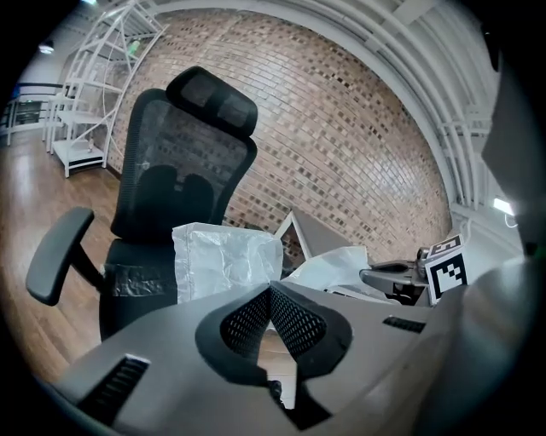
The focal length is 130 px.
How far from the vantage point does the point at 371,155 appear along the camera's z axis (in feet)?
2.99

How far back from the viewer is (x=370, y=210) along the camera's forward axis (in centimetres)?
112.1

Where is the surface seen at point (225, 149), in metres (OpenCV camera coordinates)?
(-0.183, -0.266, 0.450)

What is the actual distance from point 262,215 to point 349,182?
32.47 inches

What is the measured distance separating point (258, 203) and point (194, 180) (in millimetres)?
676

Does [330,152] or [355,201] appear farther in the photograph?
[355,201]

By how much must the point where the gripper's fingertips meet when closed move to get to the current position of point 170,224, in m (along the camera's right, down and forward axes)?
(-0.406, -0.026, 0.314)

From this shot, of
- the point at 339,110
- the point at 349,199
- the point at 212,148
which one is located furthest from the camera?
the point at 349,199

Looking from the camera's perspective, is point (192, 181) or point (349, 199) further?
point (349, 199)

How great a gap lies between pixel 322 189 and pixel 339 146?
379 mm

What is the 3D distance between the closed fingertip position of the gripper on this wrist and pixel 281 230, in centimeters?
102.5

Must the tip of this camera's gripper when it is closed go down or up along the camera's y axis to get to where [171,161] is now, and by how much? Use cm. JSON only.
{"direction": "up", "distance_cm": 24.2}

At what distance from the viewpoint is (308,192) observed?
41.08 inches

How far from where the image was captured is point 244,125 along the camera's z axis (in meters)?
0.41

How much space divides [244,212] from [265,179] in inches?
13.44

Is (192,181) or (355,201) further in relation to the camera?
(355,201)

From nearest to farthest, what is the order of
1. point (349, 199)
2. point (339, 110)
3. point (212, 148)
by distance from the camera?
point (212, 148) → point (339, 110) → point (349, 199)

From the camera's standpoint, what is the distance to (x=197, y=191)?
1.458 ft

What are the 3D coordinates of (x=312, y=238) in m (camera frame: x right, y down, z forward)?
(0.216, 0.116, 0.670)

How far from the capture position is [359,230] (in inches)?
47.35

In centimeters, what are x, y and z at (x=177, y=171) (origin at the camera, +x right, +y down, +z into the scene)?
(-33.0, -15.9, 37.0)

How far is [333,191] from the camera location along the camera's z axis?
104.3cm

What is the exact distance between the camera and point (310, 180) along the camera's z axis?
3.310 feet

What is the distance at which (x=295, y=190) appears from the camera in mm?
1038

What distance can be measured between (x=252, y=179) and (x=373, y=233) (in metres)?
1.41

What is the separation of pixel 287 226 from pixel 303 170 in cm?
48.7

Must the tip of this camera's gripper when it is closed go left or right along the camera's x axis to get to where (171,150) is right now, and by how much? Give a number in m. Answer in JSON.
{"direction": "left", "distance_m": 0.341}
